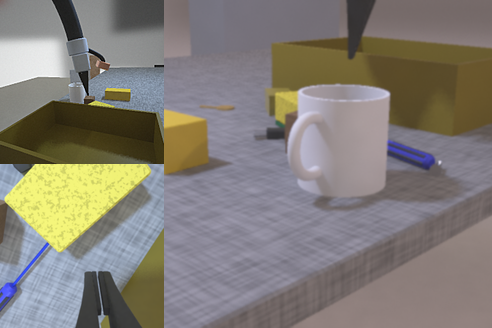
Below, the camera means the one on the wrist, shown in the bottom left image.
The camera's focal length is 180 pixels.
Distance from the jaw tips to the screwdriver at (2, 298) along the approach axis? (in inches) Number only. 2.3
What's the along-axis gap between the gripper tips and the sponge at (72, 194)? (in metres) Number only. 0.052
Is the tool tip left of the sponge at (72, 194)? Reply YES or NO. NO
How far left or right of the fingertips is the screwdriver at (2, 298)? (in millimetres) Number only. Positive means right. -90
